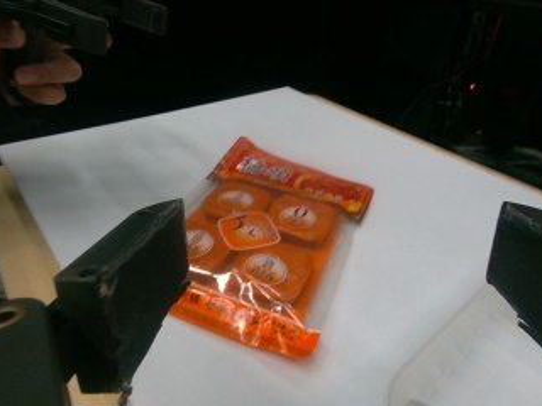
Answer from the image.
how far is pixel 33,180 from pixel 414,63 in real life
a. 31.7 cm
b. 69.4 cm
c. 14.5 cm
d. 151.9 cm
d

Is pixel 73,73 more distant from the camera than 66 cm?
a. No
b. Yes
a

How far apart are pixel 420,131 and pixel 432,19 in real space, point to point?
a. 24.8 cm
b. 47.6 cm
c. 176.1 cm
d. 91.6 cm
b

